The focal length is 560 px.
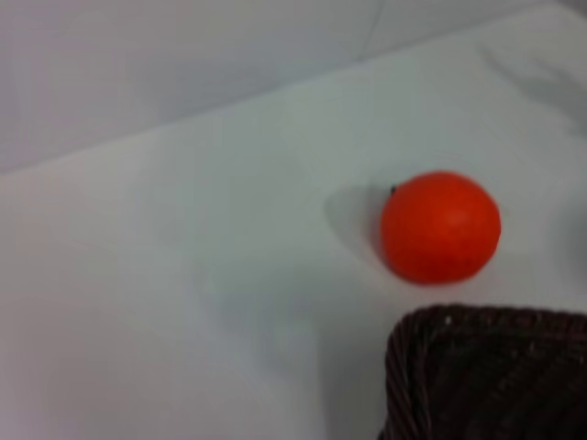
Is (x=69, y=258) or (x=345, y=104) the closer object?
(x=69, y=258)

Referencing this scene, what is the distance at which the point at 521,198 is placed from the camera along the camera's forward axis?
18.90 inches

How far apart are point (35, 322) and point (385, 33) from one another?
41.3 cm

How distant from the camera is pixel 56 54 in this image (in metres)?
0.349

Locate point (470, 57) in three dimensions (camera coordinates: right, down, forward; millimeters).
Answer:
(202, -182, 621)

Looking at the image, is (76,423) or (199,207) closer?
(76,423)

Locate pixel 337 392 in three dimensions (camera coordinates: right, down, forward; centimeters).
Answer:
(3.1, 10.4, 34.2)

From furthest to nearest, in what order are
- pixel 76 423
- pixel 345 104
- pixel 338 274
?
1. pixel 345 104
2. pixel 338 274
3. pixel 76 423

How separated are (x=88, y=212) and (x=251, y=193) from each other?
0.398ft

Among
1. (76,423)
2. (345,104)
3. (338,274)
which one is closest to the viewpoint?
(76,423)

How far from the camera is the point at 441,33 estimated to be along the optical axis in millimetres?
618

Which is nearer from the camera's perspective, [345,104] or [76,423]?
[76,423]

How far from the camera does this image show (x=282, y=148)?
48.2 centimetres

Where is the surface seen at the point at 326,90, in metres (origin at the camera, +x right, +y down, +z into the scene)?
(0.038, -0.130, 0.548)

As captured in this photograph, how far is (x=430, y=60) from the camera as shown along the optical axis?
1.999 ft

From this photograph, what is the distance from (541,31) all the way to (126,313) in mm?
633

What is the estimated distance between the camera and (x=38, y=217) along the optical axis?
0.379 meters

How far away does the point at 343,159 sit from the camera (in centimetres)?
48.6

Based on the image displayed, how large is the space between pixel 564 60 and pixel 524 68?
0.076 m

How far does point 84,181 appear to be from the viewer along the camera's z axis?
407 millimetres

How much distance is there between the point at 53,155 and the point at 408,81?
34.9 centimetres

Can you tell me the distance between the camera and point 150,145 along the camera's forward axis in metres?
0.445

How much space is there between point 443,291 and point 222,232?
166mm
